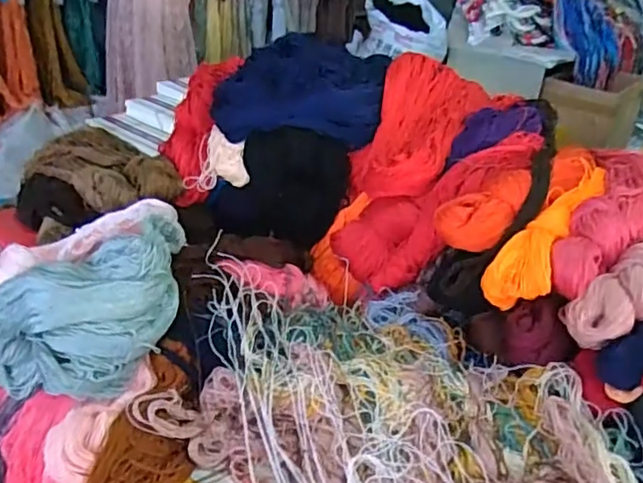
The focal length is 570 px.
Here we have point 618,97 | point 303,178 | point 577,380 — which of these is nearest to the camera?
point 577,380

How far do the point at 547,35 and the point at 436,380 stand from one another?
2147 mm

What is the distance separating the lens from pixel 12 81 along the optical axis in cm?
237.7

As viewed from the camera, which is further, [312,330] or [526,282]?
[312,330]

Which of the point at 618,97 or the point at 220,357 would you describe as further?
the point at 618,97

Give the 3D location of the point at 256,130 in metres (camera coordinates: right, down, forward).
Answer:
(-0.100, -0.171, 0.882)

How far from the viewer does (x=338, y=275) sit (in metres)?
0.831

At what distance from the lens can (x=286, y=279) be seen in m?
0.773

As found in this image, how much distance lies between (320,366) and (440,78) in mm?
520

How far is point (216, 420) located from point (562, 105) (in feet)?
7.428

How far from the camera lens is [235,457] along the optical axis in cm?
62.4

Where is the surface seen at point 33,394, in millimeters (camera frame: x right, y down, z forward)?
(-313, 167, 624)

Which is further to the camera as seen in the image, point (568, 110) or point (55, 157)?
point (568, 110)

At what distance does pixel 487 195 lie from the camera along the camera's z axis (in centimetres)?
69.9

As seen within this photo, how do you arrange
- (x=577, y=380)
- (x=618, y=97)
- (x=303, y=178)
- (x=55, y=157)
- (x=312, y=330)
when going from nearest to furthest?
(x=577, y=380) → (x=312, y=330) → (x=303, y=178) → (x=55, y=157) → (x=618, y=97)

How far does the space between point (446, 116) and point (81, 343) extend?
596mm

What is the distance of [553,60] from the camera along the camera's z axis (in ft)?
7.575

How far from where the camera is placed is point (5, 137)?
2264mm

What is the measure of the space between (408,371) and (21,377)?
1.441ft

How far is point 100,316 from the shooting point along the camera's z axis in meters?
0.610

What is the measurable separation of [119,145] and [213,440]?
639 mm

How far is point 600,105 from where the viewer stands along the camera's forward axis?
243.6 cm

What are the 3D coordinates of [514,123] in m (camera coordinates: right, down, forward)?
(0.269, -0.164, 0.798)
